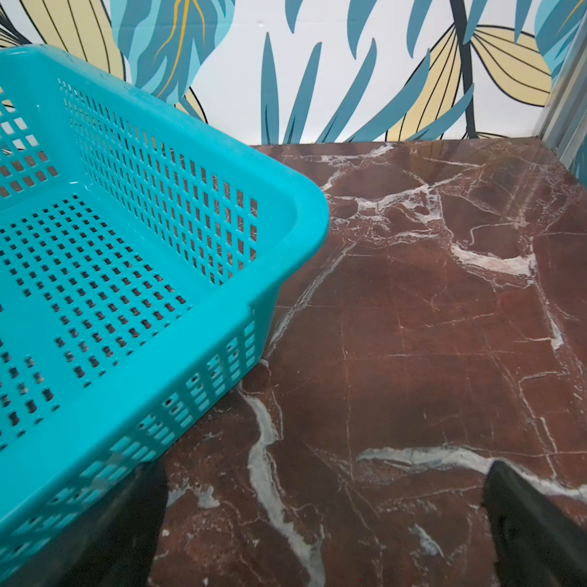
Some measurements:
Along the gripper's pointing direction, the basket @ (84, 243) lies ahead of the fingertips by 0.201 metres.
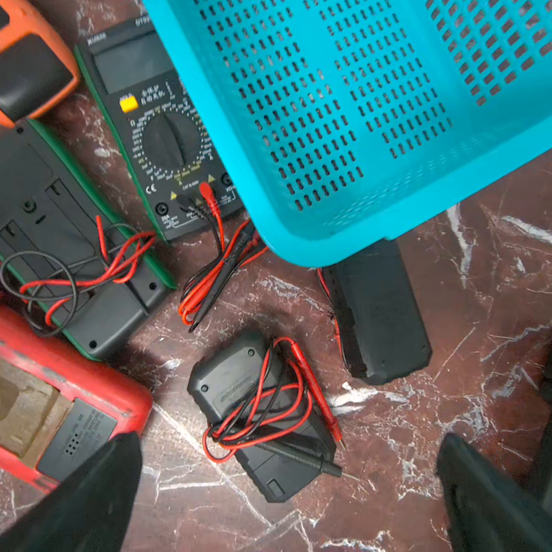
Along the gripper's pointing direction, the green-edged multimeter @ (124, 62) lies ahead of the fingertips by 0.230 metres.
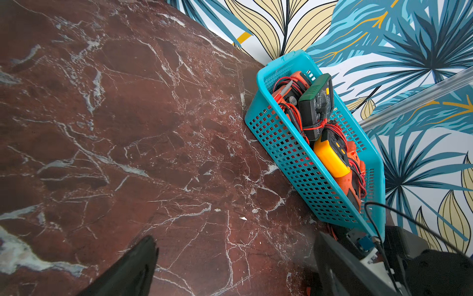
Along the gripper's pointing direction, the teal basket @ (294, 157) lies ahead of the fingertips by 0.205 metres.
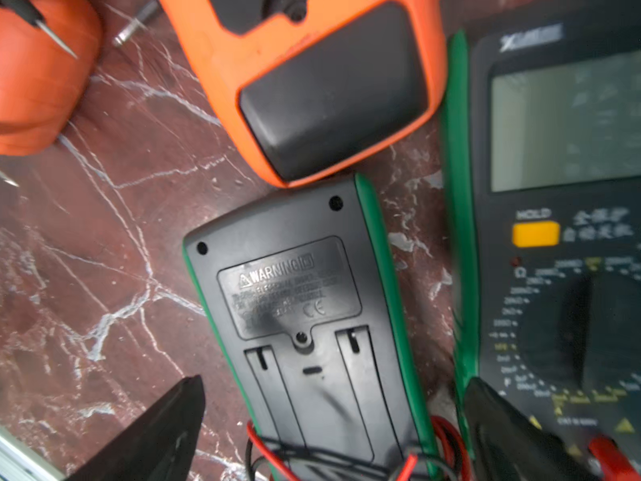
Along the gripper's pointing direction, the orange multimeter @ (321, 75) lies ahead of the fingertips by 0.029 metres.
